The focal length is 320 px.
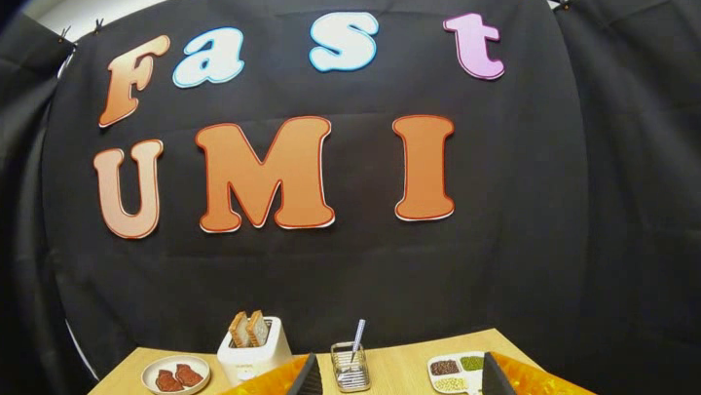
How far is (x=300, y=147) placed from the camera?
0.781 meters

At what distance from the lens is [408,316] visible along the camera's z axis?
2.513 feet

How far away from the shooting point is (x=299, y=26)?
0.804 meters

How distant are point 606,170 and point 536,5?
70.9 cm

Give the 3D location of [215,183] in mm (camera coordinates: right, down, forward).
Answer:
(-354, -47, 785)

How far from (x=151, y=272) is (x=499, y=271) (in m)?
1.002

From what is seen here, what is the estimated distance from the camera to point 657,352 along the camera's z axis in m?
0.436

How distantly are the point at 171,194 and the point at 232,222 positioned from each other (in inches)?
8.52

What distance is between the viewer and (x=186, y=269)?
0.790 meters

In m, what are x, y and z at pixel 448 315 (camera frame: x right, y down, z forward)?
(0.253, 0.358, 0.763)

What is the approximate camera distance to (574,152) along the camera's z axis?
765 millimetres

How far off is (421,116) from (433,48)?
252 millimetres

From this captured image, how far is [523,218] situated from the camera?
763mm

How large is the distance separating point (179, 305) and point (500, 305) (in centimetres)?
92.3

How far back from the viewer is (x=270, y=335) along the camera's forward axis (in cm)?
57.8

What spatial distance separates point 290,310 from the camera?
30.51 inches

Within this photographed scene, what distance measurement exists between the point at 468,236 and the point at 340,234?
12.87 inches

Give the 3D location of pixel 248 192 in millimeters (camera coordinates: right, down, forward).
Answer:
(-258, -18, 781)

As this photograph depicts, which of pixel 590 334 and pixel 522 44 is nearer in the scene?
pixel 590 334
